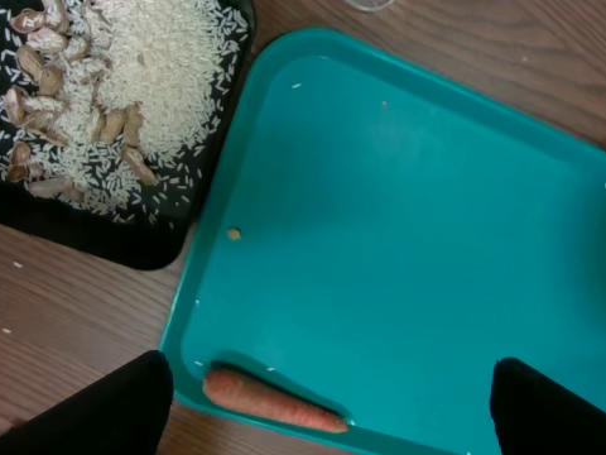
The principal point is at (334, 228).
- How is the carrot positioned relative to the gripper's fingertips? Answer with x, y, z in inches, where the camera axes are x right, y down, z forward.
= [-2.9, 3.6, 8.6]
